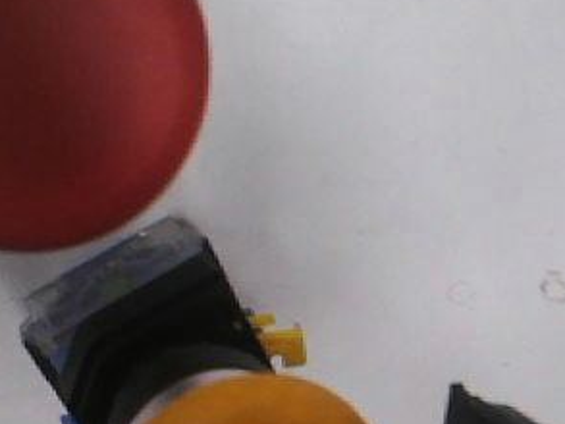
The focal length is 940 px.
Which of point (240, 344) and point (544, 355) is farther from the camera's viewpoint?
point (544, 355)

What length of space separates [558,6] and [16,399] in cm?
13.4

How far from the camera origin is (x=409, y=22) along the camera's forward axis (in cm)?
18.8

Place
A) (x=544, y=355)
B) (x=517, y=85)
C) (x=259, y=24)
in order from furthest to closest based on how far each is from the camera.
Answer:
(x=544, y=355)
(x=517, y=85)
(x=259, y=24)

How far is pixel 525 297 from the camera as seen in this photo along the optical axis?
0.215 metres

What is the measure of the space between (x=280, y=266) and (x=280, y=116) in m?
0.031

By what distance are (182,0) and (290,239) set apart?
9.8 centimetres

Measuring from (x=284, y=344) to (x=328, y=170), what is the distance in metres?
0.037

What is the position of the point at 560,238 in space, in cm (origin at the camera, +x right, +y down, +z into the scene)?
(6.1, 0.6, 21.3)

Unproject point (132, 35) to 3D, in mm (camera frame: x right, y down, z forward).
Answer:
(-15, -18, 95)

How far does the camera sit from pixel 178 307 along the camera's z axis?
0.151 m

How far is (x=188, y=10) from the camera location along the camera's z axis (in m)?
0.099

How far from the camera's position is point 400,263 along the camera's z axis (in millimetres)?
201

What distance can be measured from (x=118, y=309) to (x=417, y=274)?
2.97 inches

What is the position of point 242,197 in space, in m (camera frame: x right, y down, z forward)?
(-0.008, -0.003, 0.185)

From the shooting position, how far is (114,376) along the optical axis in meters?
0.147

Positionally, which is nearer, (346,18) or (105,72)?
(105,72)

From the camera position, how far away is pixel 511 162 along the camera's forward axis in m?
0.204

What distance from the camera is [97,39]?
0.094 metres

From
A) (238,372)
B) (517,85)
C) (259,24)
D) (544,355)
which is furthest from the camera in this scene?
(544,355)

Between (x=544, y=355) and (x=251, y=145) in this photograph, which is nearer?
(x=251, y=145)

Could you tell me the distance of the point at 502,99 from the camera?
200 mm

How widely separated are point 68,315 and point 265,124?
0.174 ft
